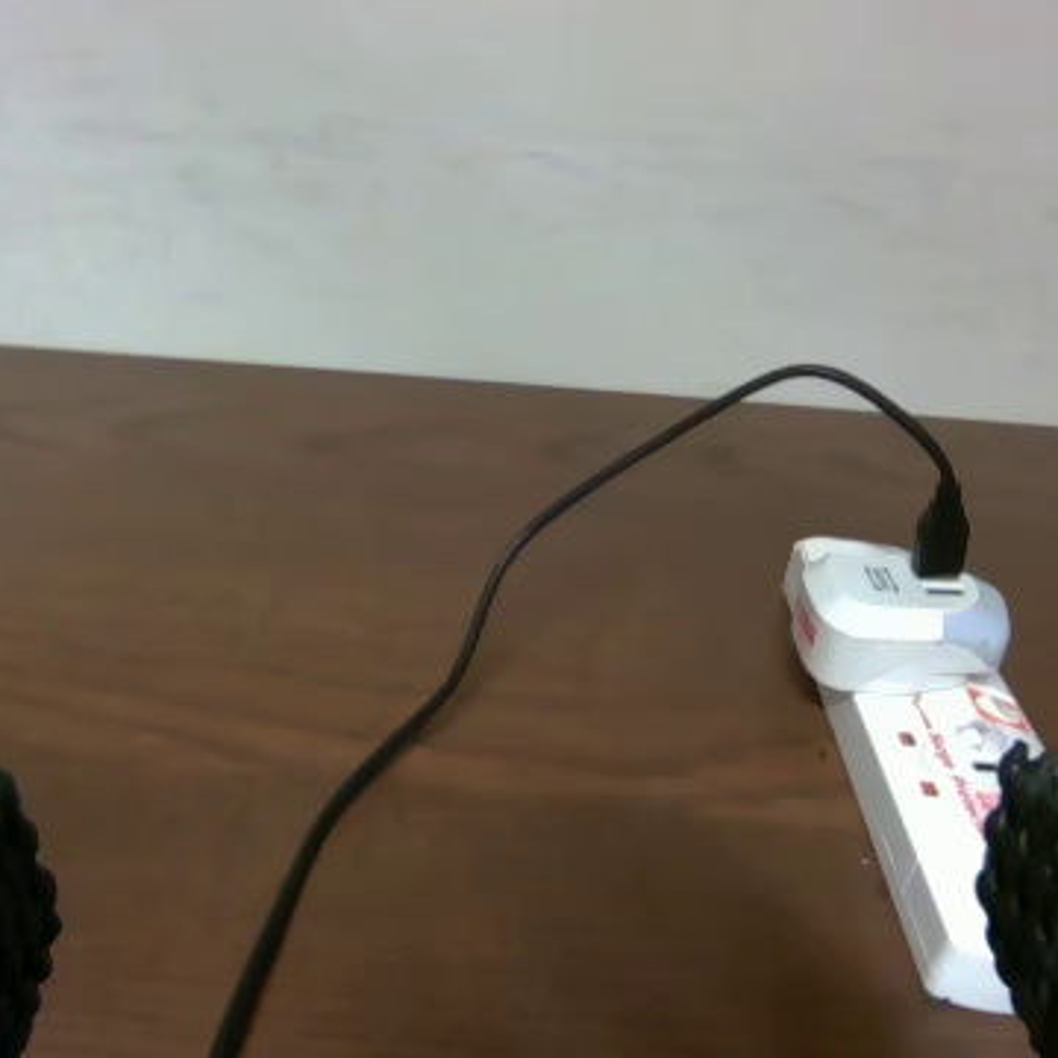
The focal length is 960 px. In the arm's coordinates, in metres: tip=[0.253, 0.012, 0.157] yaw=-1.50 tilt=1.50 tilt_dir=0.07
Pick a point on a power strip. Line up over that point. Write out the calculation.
Power strip: at (933, 824)
Spot straight below the gripper: below the image
Error right in the image ≈ 0.136 m
Error up in the image ≈ 0.141 m
Image right, in the arm's axes = (cos(yaw), sin(yaw)) = (cos(-1.50), sin(-1.50)) = (0.071, -0.997)
Image up, in the arm's axes = (-sin(yaw), cos(yaw)) = (0.997, 0.071)
Move = error right * image right + error up * image up = 0.136 * (0.071, -0.997) + 0.141 * (0.997, 0.071) = (0.150, -0.126) m
New position = tip + move = (0.253, 0.012) + (0.150, -0.126) = (0.403, -0.114) m
Distance to move = sqrt(0.150^2 + (-0.126)^2) = 0.196 m
Lined up before moving (within 0.02 m)? 0.196 >= 0.02, so no
